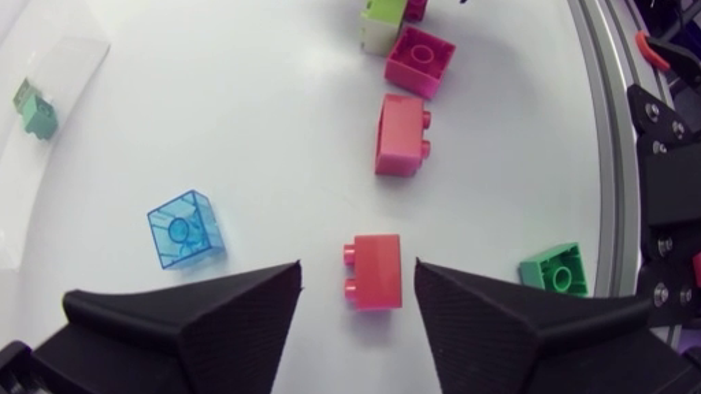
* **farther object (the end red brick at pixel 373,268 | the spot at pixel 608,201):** spot at pixel 608,201
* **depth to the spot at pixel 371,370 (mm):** 145
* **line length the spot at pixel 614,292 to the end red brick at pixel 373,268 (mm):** 157
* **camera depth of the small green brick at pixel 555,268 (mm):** 136
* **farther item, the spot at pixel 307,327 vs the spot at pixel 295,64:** spot at pixel 295,64
